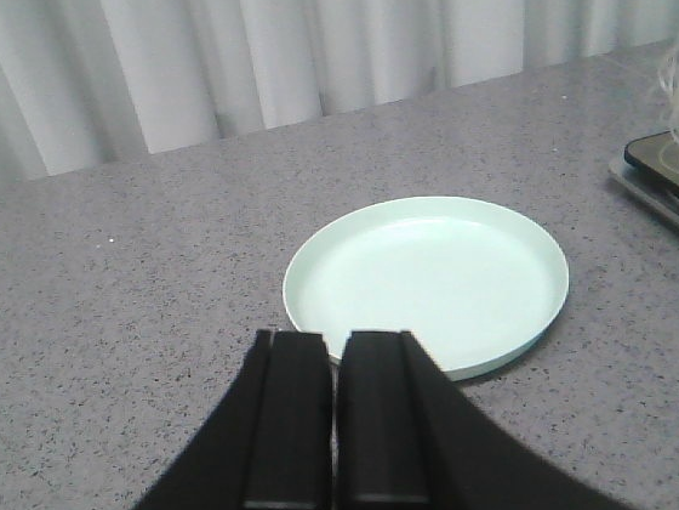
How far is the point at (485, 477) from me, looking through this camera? I'd say 0.070 m.
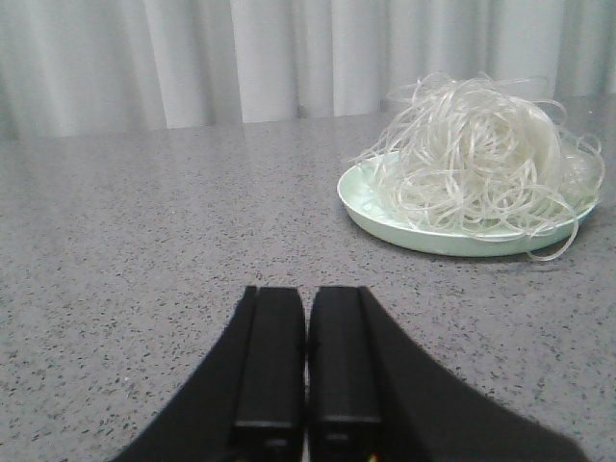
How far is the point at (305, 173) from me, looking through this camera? I'd say 0.469 m.
